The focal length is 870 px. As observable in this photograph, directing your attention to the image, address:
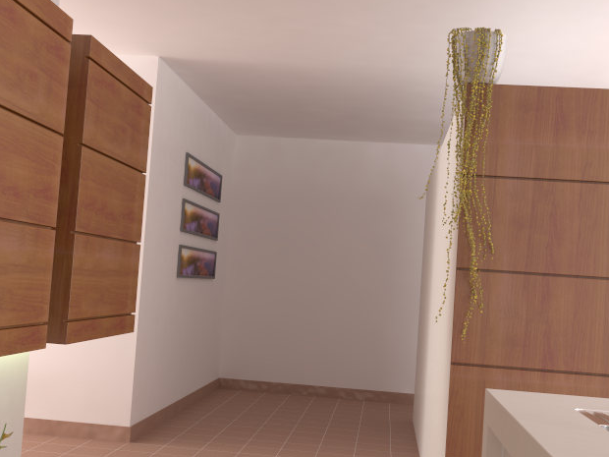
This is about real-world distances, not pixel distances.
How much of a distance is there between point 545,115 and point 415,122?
367 cm

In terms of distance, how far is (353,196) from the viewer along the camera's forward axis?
8512 mm

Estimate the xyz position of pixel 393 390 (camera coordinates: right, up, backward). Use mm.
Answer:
(850, -1552, -8354)

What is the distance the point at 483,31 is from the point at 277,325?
17.1 ft

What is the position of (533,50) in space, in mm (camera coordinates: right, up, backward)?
(1304, 1012, -4984)

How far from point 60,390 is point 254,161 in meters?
3.65

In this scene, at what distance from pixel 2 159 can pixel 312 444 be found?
12.4ft

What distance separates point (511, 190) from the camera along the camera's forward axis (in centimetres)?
371

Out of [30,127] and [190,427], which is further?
[190,427]

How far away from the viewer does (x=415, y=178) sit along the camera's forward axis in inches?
333

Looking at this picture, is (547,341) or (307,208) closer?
(547,341)

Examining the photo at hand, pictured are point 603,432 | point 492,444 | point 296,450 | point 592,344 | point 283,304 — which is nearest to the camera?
point 603,432

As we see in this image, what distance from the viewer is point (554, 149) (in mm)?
3707

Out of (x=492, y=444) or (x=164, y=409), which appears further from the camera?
(x=164, y=409)

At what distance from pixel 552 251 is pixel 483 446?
1.18 meters

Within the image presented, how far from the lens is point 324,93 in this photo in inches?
255

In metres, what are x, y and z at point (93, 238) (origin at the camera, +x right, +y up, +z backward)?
(-0.86, -0.04, -3.54)

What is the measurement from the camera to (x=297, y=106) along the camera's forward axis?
7033 millimetres

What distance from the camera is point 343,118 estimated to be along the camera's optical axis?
7.41m

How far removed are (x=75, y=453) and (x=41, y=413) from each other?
0.62 m

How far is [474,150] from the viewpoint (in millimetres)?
3737

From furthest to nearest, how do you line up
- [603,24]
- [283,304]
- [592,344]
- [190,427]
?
[283,304] > [190,427] > [603,24] > [592,344]

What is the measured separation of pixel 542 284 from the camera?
368 centimetres
